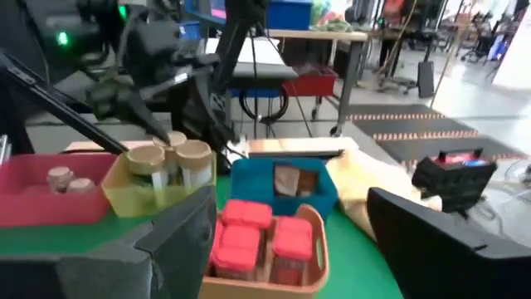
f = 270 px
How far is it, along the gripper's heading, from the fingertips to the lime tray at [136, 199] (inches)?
about 11.6 in

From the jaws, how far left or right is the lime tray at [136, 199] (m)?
0.237 m to the left

